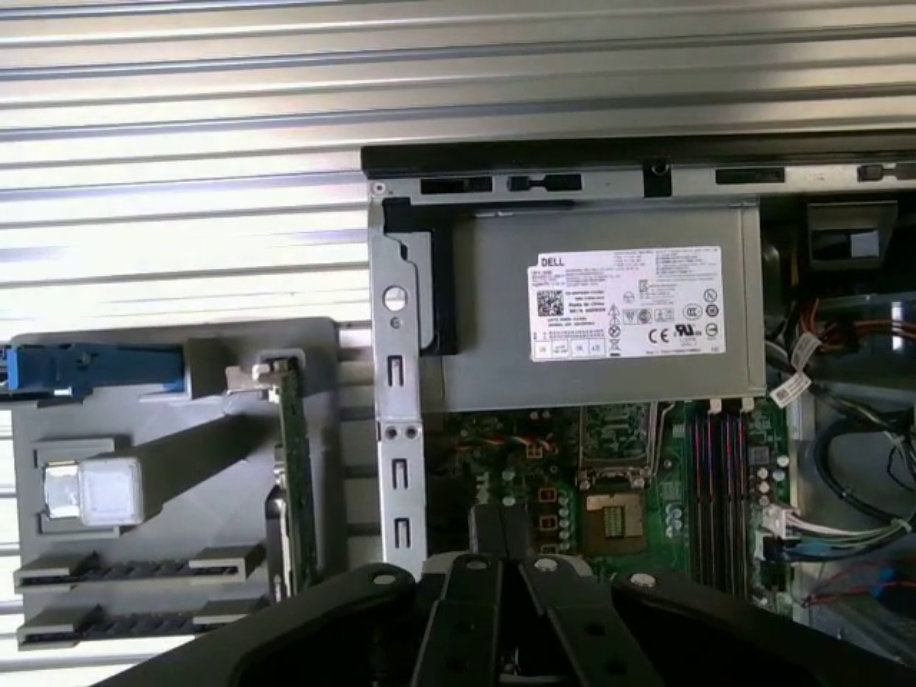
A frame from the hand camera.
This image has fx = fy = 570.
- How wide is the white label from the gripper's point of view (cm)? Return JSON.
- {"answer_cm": 4}
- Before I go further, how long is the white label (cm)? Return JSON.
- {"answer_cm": 8}
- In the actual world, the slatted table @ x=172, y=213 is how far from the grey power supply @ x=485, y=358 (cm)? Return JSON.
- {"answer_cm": 27}
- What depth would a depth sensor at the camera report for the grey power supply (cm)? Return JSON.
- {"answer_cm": 22}
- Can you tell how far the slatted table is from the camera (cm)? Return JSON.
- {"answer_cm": 38}
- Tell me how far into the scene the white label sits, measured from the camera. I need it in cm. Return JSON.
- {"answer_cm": 22}
